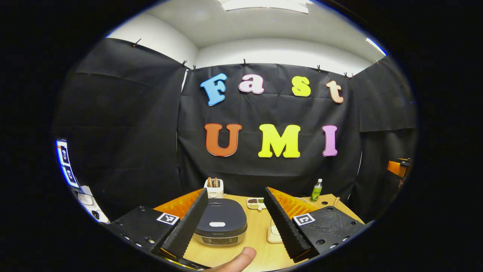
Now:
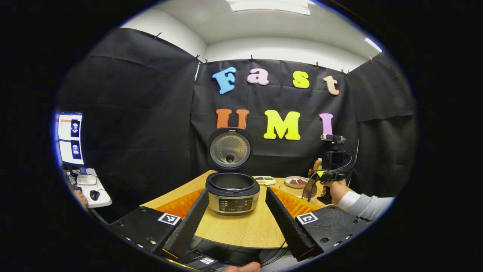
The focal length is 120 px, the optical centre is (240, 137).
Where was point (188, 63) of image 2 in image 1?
[173, 71]
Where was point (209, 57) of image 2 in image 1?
[199, 62]
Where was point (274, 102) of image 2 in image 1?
[270, 114]
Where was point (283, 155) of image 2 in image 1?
[280, 174]
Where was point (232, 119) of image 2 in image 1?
[222, 136]
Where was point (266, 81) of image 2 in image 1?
[261, 90]
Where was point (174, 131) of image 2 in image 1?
[160, 149]
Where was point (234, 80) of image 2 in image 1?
[224, 89]
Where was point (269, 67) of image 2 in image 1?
[265, 72]
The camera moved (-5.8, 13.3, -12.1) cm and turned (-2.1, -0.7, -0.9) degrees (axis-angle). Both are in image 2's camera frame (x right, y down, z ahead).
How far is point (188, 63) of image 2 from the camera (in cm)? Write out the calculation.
Match in image 1: (173, 71)
Lens distortion: too large to triangulate
Depth ≈ 96.2 cm
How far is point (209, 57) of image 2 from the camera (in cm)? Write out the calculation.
Match in image 1: (199, 62)
Lens distortion: too large to triangulate
Depth ≈ 153.7 cm
